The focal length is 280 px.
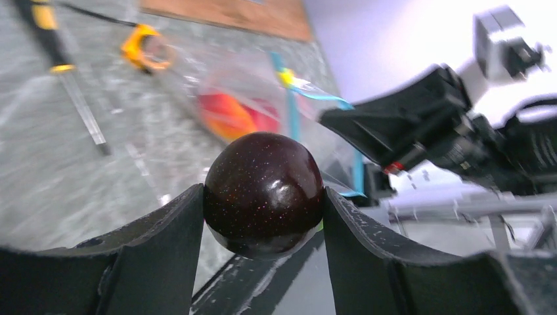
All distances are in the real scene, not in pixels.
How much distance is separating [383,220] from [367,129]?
0.645 m

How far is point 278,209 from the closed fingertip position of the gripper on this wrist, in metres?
0.027

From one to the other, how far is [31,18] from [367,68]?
2.232 ft

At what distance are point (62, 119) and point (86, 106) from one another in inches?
1.14

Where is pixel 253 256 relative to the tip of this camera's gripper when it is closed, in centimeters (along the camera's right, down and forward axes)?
(-0.6, 2.9, -1.6)

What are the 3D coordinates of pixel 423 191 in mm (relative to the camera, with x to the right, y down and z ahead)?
(428, 96, 829)

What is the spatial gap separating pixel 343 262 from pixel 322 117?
0.206 m

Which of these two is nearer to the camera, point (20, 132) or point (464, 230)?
point (20, 132)

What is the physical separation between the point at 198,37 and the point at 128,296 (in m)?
0.470

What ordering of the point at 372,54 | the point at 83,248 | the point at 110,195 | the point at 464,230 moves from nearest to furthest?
the point at 83,248 < the point at 110,195 < the point at 372,54 < the point at 464,230

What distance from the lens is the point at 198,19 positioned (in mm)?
461

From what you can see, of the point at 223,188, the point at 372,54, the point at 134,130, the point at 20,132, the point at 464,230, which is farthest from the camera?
the point at 464,230

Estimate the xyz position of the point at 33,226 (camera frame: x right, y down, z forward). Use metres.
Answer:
(-0.235, 0.065, 0.269)

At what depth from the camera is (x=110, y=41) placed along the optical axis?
35.7 cm

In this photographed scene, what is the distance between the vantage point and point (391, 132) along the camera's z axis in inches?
10.86

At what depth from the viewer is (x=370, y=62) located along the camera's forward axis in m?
0.736

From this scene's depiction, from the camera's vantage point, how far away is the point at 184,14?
439 millimetres

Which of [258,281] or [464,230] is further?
[464,230]

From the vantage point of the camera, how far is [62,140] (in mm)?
300

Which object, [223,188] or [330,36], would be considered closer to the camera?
[223,188]

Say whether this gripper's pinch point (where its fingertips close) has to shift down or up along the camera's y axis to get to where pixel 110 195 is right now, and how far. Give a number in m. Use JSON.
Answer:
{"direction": "down", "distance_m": 0.024}

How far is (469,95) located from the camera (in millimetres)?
251

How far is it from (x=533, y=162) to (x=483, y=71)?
93 millimetres

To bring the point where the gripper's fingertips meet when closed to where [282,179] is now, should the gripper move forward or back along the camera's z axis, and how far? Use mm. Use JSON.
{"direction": "back", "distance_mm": 24}

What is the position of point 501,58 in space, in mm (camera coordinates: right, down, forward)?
(170, -77, 213)

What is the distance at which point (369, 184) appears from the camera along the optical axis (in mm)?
533

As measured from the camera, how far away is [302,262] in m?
0.537
